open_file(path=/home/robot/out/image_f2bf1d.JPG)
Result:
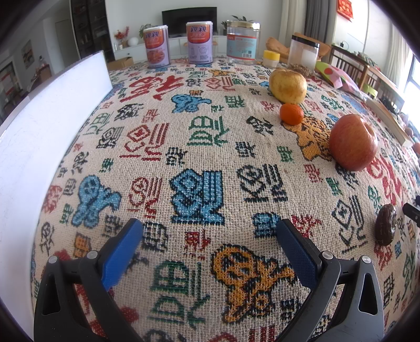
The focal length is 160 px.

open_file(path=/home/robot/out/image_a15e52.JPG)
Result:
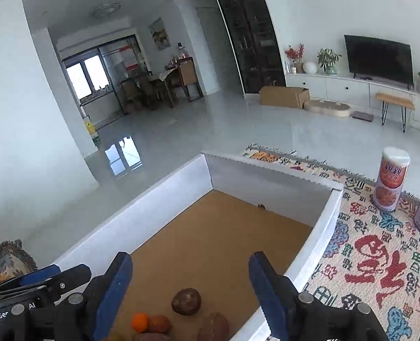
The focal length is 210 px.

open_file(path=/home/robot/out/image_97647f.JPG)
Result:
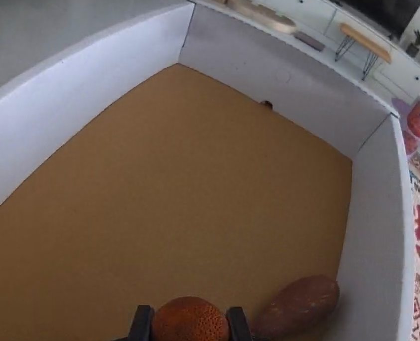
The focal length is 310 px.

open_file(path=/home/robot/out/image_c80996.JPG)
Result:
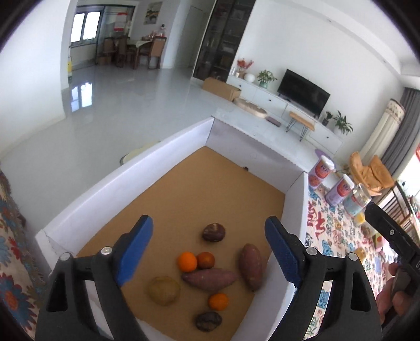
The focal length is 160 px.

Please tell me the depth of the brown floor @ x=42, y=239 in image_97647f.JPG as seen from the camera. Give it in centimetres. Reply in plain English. Its depth is about 21 cm.
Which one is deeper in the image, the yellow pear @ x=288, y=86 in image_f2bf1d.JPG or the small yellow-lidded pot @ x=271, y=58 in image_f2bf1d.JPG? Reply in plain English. The small yellow-lidded pot lies farther out.
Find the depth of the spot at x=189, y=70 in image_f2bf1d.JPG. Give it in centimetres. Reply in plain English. Estimated at 31 cm.
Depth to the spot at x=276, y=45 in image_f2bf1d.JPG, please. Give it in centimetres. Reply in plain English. Approximately 137 cm.
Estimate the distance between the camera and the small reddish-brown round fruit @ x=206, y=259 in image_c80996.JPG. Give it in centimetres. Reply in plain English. Close to 23 cm.
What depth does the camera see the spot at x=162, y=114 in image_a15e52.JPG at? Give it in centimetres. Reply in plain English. 383 cm.
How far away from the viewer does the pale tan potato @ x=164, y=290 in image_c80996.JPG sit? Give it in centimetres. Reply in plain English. About 17 cm.
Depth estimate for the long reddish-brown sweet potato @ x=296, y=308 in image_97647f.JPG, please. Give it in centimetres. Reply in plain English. The depth is 20 cm.
